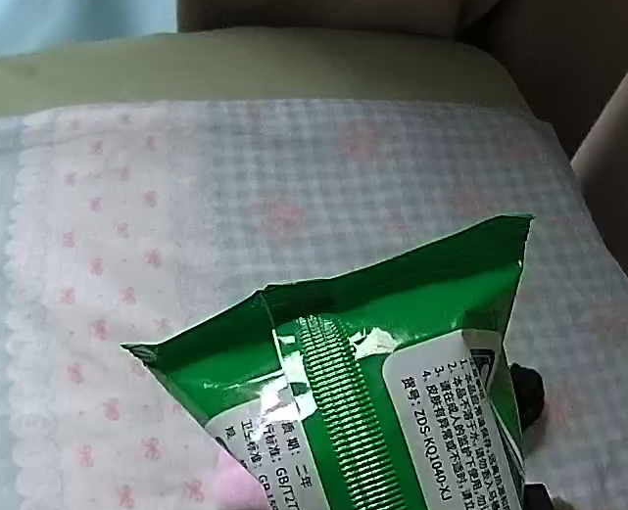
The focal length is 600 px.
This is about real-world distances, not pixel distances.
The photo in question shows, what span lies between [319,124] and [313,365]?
19.11 inches

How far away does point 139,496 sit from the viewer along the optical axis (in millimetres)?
362

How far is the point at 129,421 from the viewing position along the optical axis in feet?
1.275

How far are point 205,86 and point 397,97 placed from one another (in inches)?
7.60

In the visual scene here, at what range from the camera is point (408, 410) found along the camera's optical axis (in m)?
0.089

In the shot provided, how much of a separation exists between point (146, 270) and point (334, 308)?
1.245ft

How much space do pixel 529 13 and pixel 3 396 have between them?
668 mm

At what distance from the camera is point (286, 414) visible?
0.090 m

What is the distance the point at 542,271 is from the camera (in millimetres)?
496

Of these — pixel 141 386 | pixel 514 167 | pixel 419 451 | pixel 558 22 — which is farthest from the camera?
pixel 558 22

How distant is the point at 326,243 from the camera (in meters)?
0.488

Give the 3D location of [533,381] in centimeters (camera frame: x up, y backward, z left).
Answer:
(-8.7, -39.6, -15.3)

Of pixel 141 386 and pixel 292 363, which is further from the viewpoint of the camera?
pixel 141 386

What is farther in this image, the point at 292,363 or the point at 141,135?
the point at 141,135

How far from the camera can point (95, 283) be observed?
443 millimetres

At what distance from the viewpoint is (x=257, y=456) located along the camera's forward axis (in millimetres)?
89

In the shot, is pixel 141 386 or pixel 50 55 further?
pixel 50 55

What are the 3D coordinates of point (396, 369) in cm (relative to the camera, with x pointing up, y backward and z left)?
(-1.8, -9.2, -1.3)

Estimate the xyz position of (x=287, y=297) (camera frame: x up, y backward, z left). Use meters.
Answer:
(-0.007, -0.099, 0.004)

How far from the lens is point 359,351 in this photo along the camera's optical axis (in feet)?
0.309

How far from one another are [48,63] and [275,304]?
1.986 feet

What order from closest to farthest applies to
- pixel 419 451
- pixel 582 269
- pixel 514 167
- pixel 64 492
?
pixel 419 451, pixel 64 492, pixel 582 269, pixel 514 167

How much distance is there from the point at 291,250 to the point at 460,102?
27.0cm
